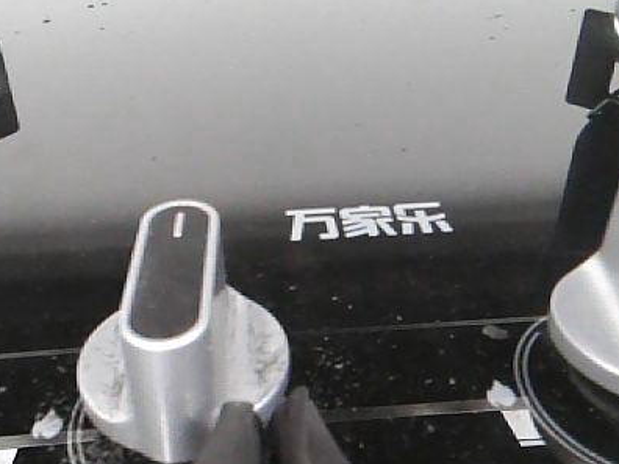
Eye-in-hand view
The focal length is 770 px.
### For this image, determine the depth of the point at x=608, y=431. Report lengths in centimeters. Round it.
Looks like 17 cm.

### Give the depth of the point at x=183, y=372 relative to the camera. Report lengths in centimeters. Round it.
The camera is 14 cm from the point at x=183, y=372.

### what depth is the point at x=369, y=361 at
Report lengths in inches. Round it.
The depth is 8 in.

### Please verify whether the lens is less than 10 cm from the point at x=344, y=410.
nope

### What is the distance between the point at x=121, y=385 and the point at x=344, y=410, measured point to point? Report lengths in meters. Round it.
It's about 0.05 m.

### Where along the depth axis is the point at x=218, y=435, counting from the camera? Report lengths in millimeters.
It's 99 mm away.

